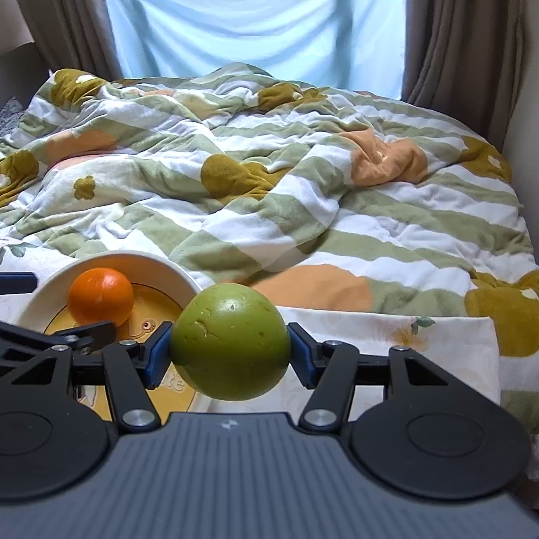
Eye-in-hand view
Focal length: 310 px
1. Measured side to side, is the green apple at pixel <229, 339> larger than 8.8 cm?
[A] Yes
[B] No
B
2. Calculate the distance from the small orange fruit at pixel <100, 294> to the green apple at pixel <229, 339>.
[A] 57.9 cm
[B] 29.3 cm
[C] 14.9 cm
C
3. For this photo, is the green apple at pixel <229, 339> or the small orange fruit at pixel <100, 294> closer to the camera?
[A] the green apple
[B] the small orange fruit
A
